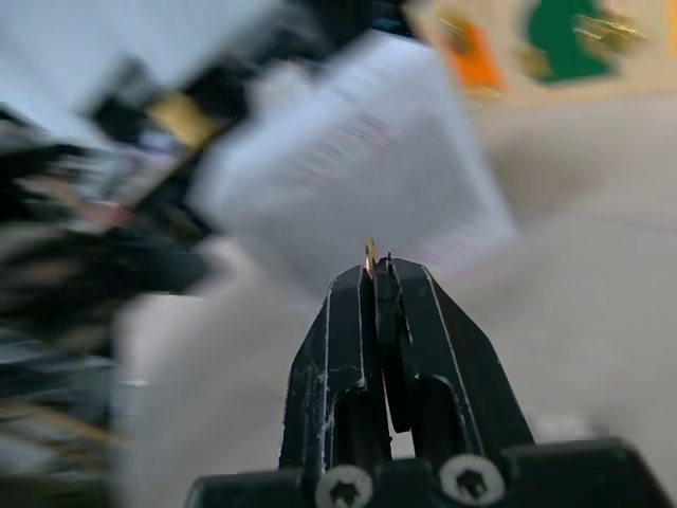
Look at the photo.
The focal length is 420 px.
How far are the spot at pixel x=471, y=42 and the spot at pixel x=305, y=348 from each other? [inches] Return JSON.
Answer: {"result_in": 16.8}
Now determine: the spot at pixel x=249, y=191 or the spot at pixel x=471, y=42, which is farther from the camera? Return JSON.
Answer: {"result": "spot at pixel x=471, y=42"}
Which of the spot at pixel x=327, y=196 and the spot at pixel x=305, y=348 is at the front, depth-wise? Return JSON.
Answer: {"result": "spot at pixel x=305, y=348"}
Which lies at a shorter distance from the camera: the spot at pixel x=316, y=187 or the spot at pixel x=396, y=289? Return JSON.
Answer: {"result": "spot at pixel x=396, y=289"}
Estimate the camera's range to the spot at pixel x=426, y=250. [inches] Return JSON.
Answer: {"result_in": 11.2}
